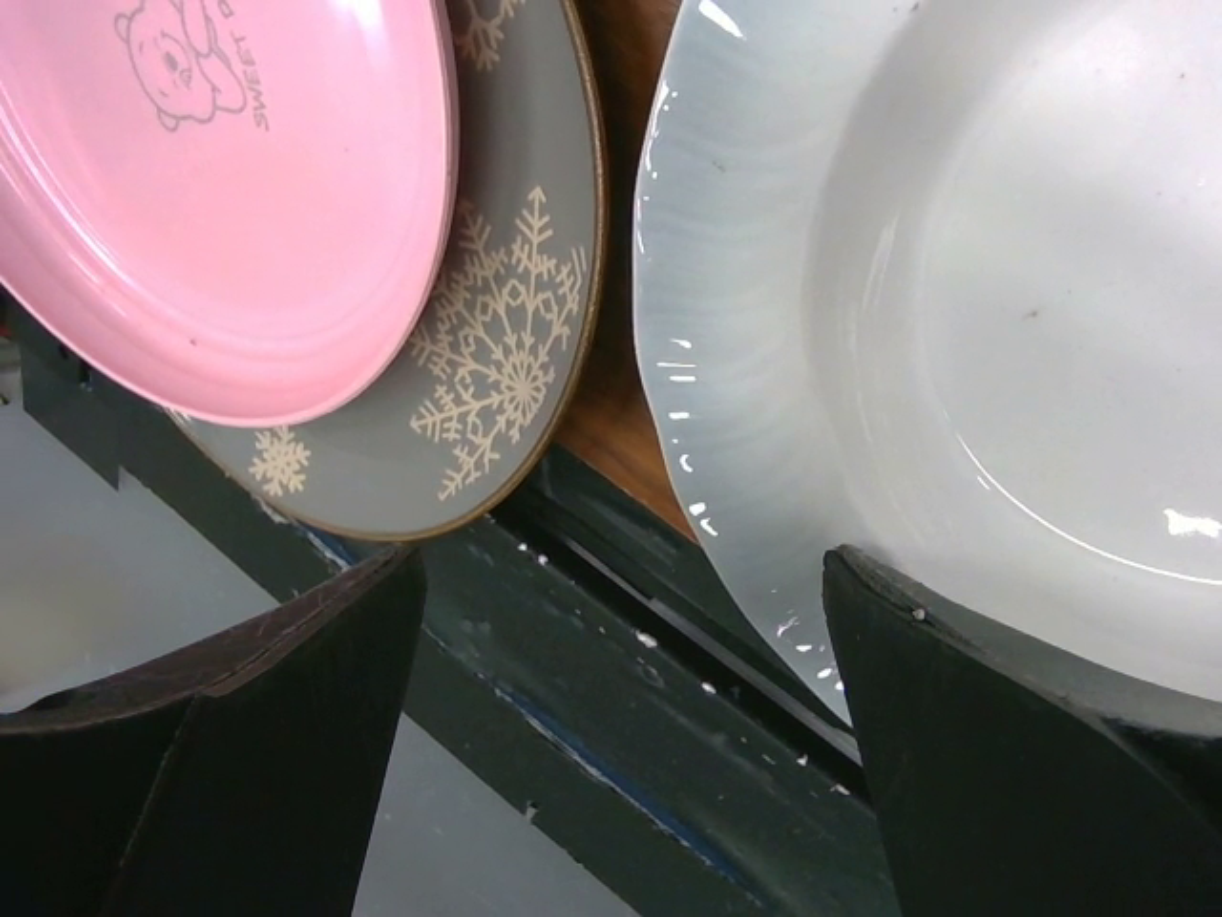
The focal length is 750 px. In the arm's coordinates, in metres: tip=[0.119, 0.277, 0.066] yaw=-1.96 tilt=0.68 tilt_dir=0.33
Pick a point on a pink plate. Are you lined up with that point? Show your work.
Pink plate: pixel (226, 170)
Spot straight below the gripper: (709, 479)
Error right in the picture ≈ -0.144 m
Error up in the picture ≈ 0.073 m
Picture right, in the arm's axes = (cos(yaw), sin(yaw)) = (cos(-1.96), sin(-1.96)) = (-0.379, -0.925)
Picture up, in the arm's axes = (-sin(yaw), cos(yaw)) = (0.925, -0.379)
Move = error right × picture right + error up × picture up = -0.144 × (-0.379, -0.925) + 0.073 × (0.925, -0.379) = (0.122, 0.106) m
New position = tip + move = (0.119, 0.277) + (0.122, 0.106) = (0.241, 0.383) m
Length of the move = √(0.122² + 0.106²) = 0.162 m
Lined up (within 0.02 m)? 0.162 ≥ 0.02, so no
